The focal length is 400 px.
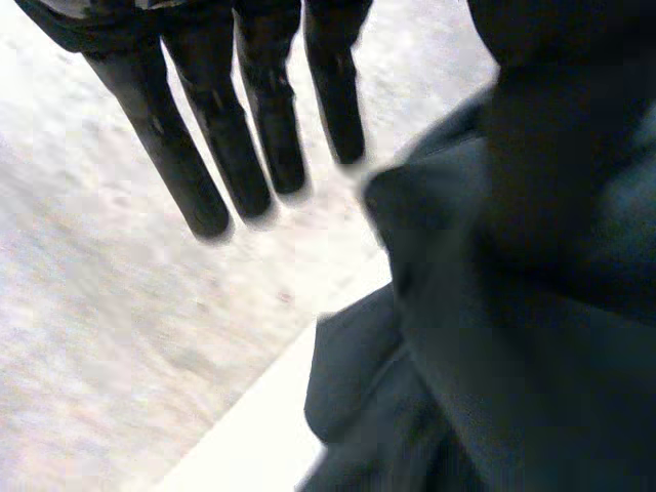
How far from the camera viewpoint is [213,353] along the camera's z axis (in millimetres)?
621

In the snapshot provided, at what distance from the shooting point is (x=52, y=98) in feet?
1.929

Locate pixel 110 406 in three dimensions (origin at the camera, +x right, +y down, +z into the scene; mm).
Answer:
(-299, 214, 545)

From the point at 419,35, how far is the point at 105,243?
34.04 inches

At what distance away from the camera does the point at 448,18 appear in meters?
1.058

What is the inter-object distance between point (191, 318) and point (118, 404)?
0.149 m

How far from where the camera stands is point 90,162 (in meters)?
0.595

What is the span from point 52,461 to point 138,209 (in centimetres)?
35.2

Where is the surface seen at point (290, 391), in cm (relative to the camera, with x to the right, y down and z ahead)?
(-5.0, 18.3, 51.9)

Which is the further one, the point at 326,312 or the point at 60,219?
the point at 326,312

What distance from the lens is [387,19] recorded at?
37.45 inches

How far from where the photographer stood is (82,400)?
531mm

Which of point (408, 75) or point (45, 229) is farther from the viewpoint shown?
point (408, 75)

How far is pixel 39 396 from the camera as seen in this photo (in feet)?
1.679

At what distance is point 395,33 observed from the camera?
953 millimetres

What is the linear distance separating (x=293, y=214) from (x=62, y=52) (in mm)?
435
